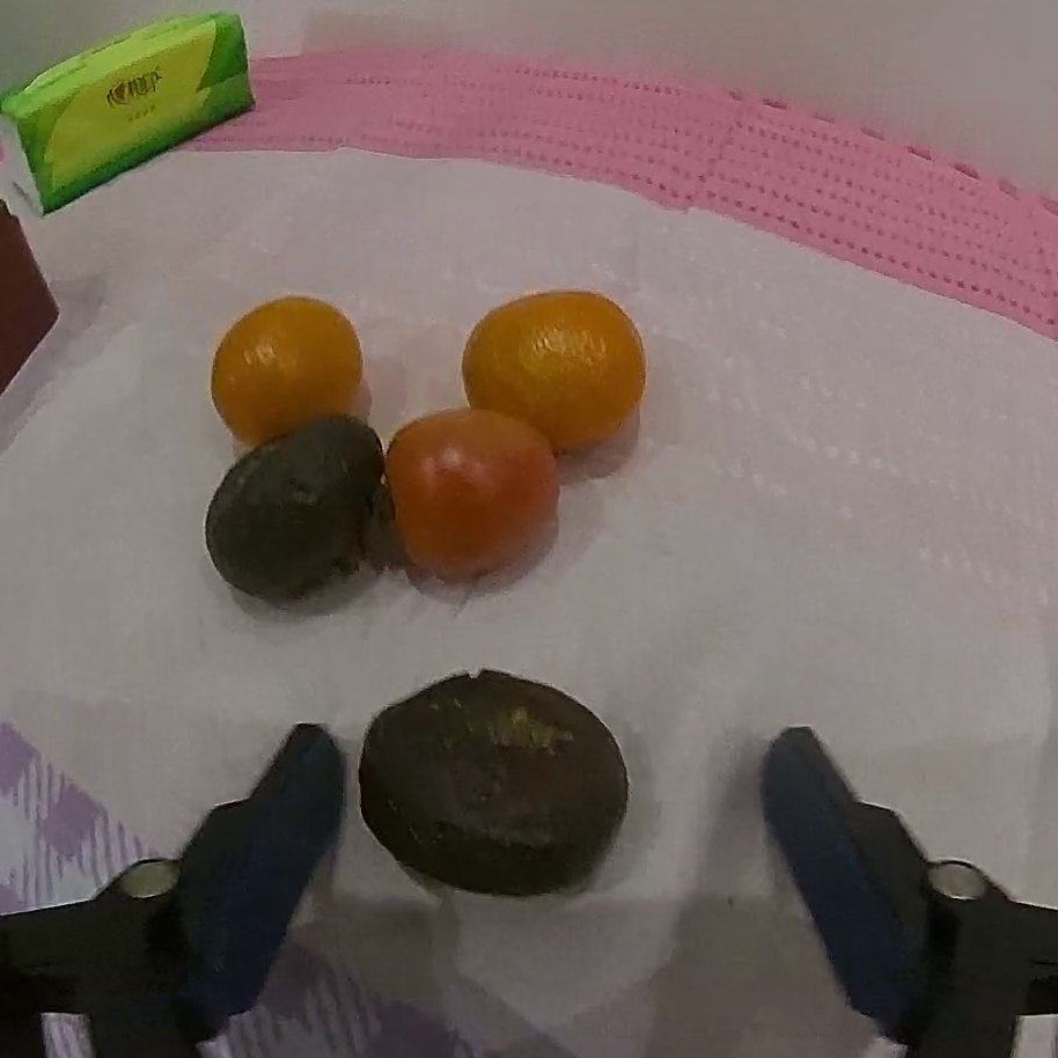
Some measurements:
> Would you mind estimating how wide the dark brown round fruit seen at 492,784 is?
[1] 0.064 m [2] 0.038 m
2
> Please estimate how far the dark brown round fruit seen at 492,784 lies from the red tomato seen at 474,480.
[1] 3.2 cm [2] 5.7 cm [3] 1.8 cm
2
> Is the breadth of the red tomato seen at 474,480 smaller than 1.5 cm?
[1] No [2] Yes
1
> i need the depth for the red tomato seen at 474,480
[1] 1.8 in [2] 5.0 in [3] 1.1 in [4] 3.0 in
2
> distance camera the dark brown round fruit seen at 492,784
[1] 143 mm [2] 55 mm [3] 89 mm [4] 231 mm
3
